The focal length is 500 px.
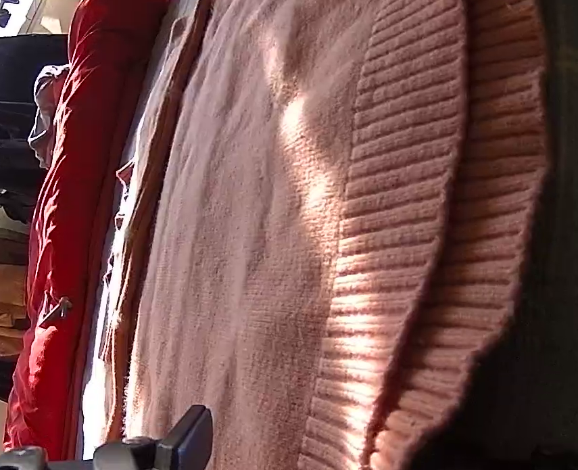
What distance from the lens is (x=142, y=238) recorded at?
444 millimetres

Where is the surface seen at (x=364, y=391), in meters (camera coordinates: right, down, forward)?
(0.021, 0.043, 0.134)

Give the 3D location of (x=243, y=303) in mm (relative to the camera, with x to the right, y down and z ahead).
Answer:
(-21, 31, 229)

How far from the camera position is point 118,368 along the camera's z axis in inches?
15.82

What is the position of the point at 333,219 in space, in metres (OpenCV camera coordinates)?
(0.016, -0.006, 0.179)

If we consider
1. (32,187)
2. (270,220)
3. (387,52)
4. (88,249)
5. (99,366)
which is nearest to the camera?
(387,52)

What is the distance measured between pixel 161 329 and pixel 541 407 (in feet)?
0.919

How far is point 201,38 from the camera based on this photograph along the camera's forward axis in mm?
462

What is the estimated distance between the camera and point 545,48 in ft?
0.407

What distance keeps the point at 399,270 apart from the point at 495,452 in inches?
2.23

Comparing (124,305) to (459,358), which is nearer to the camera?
(459,358)

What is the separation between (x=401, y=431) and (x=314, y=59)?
0.592ft

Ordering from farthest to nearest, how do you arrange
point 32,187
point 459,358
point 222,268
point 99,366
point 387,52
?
point 32,187 > point 99,366 > point 222,268 > point 387,52 > point 459,358

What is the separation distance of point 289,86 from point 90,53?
0.813 meters

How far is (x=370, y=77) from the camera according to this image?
7.04 inches

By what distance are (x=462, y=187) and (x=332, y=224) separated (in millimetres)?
58

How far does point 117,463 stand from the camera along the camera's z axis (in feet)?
0.290

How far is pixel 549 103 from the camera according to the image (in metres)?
0.122

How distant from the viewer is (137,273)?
433mm

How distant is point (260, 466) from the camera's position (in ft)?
0.580

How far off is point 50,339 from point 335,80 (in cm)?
76.7

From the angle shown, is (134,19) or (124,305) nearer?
(124,305)

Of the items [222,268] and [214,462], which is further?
[222,268]
